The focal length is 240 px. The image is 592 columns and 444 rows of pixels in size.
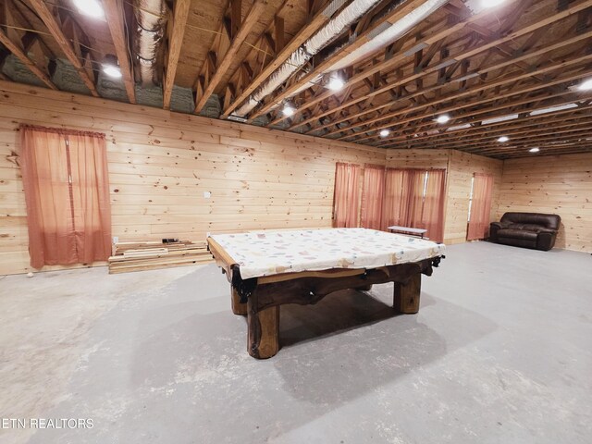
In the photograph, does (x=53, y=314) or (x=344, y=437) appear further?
(x=53, y=314)

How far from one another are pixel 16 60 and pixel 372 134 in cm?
617

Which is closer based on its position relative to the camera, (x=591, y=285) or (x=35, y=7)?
(x=35, y=7)

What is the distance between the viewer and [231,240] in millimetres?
2514

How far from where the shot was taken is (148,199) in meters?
4.17

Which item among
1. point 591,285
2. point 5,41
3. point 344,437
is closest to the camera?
point 344,437

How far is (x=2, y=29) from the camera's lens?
2.20m

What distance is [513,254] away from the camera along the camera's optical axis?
5762mm

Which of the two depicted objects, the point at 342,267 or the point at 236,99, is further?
the point at 236,99

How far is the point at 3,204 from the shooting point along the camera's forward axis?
3367 millimetres

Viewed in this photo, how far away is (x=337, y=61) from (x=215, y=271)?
11.1 feet

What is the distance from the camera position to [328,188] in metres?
6.03

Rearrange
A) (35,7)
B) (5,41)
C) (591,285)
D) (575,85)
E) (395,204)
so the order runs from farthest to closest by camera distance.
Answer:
1. (395,204)
2. (591,285)
3. (575,85)
4. (5,41)
5. (35,7)

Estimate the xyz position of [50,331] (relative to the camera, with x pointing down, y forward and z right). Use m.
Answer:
(0.98, 2.13, -2.19)

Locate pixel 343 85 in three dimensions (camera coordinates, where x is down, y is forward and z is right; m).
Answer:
(-1.66, 2.91, 0.58)

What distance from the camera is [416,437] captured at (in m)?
1.29

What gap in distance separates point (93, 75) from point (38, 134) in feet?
3.75

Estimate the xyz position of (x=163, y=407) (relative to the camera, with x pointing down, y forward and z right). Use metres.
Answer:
(1.11, 1.43, -0.79)

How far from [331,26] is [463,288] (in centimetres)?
365

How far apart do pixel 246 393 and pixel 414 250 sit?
1.81 metres

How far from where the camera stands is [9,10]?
2285mm

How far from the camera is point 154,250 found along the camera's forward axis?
13.3 feet

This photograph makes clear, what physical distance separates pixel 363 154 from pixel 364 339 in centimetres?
534
